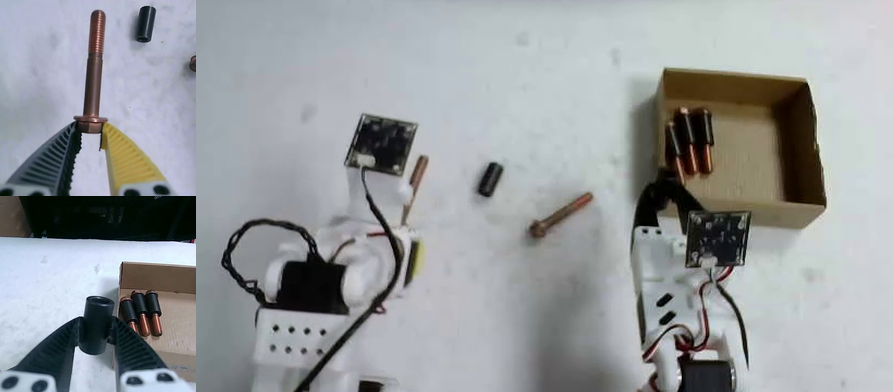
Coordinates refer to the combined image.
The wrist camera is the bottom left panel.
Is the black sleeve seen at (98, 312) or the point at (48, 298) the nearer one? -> The black sleeve seen at (98, 312) is in front.
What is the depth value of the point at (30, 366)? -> It's 8.5 centimeters away.
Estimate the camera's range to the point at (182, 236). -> Close to 59.2 centimeters.
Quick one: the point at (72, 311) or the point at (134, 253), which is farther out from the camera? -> The point at (134, 253) is the farther one.
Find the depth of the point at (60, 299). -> It's 28.6 centimeters away.
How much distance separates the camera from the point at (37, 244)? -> The point at (37, 244) sits about 42.6 centimeters away.
